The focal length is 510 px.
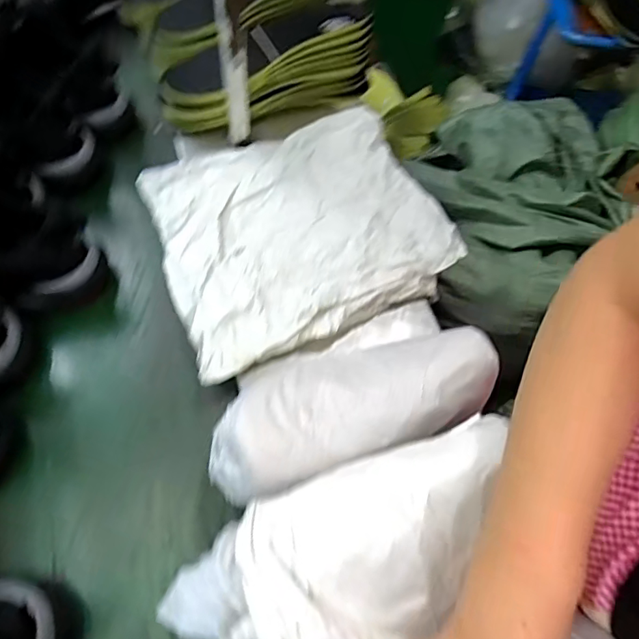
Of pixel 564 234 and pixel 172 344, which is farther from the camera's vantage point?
pixel 564 234

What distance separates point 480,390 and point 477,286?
1.549 feet

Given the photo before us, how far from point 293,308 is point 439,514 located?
0.287m

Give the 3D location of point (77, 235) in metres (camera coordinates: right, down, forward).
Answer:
(-0.256, -0.089, 0.535)

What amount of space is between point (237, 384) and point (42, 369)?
0.782 feet

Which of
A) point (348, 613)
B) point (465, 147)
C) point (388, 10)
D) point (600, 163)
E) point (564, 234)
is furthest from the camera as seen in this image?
point (388, 10)

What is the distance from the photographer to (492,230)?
90.5 cm

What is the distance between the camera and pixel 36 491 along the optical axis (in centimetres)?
51.6

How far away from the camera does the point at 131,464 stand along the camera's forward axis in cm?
54.3

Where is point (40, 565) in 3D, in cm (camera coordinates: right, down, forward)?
(-26.2, 23.2, 47.7)

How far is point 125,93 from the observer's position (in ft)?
2.355

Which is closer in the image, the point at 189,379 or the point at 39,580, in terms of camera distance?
the point at 39,580

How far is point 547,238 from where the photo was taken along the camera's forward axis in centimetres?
89.0

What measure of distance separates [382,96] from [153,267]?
89.7 cm

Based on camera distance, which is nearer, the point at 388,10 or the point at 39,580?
the point at 39,580

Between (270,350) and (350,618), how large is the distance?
0.270 m

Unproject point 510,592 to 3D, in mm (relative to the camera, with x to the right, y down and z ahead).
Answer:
(97, 139, 265)

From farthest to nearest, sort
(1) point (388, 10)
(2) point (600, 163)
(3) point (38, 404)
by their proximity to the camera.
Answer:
(1) point (388, 10) → (2) point (600, 163) → (3) point (38, 404)

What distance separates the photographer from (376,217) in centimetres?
65.4

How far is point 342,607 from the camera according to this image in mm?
334

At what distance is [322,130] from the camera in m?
0.698

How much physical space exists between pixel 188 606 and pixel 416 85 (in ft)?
6.718

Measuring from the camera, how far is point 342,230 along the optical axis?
2.092ft
